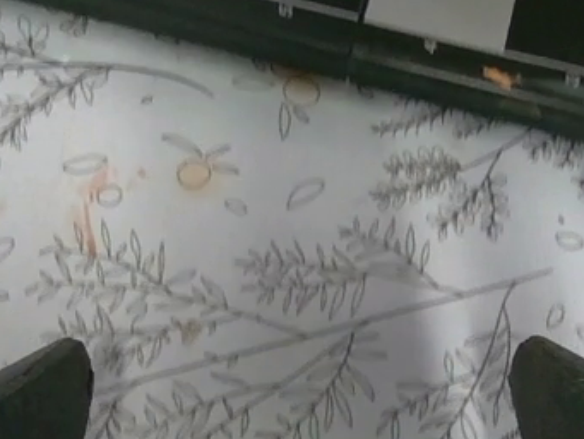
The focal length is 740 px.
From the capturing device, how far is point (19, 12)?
0.699ft

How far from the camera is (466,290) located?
0.184 metres

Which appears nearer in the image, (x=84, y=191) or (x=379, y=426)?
(x=379, y=426)

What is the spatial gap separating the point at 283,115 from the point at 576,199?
80 mm

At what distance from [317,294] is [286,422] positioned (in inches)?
1.27

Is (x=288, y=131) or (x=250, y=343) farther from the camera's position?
(x=288, y=131)

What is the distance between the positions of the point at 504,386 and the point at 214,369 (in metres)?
0.070

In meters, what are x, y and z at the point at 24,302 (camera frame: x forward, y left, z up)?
(0.183, 0.066, -0.021)

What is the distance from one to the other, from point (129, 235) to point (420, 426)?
86 millimetres

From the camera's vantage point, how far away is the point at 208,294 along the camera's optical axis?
184 millimetres

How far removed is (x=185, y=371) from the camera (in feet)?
0.580

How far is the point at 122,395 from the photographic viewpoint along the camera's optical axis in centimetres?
17.5

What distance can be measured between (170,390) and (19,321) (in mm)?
41

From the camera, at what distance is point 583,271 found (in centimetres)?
18.6

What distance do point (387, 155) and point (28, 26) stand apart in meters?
0.107

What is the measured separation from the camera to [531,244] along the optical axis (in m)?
0.189

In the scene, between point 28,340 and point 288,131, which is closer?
point 28,340

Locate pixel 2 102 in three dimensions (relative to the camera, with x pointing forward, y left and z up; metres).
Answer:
(0.202, 0.078, 0.031)

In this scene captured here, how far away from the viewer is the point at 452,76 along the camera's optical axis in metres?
0.182

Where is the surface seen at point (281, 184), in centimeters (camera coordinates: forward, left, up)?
(19.4, 0.3, 0.9)

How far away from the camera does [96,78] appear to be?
20.5 centimetres
